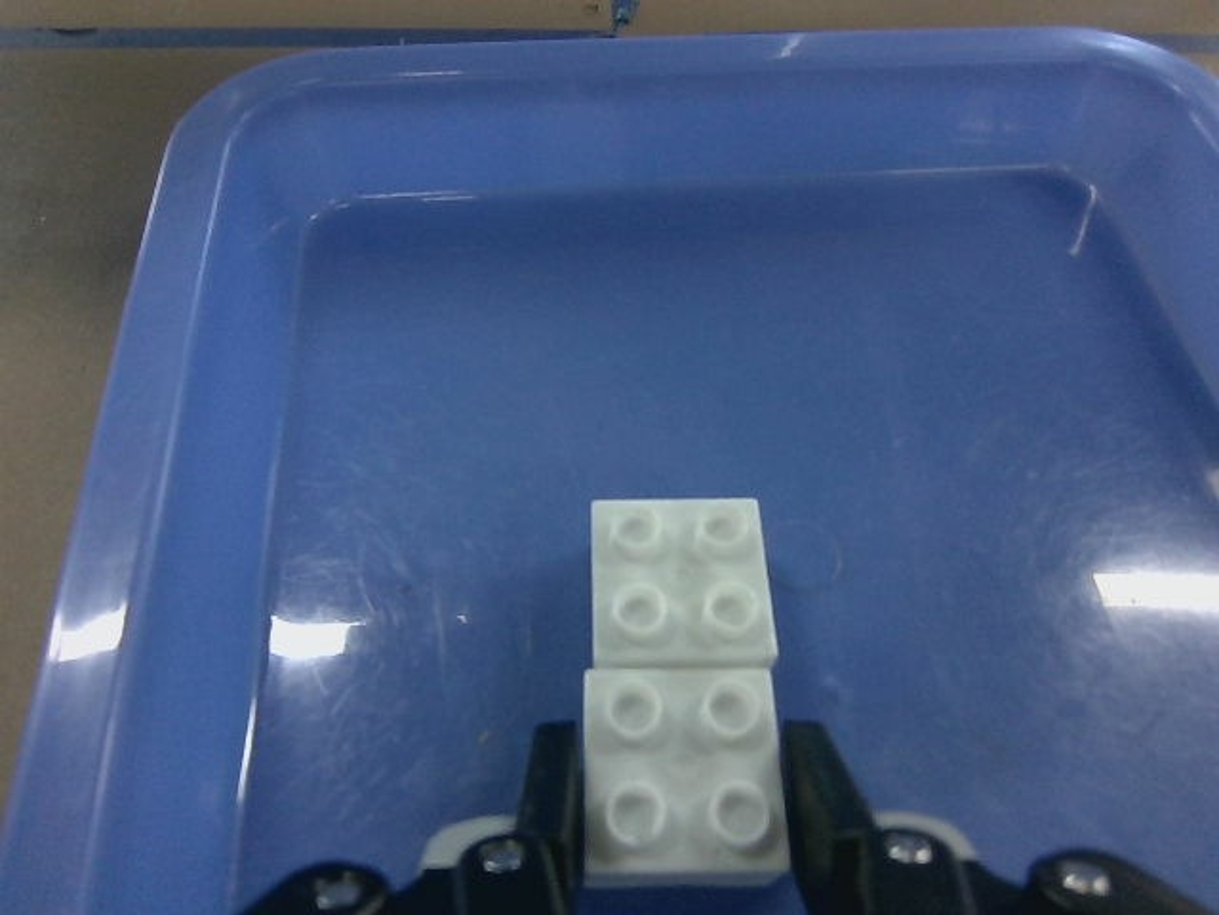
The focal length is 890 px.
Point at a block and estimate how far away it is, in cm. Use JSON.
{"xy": [679, 563], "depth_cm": 16.2}
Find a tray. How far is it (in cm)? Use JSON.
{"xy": [882, 286], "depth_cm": 22.7}
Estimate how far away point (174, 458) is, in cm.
16.6
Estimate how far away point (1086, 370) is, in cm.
21.4
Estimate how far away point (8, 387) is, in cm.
20.4
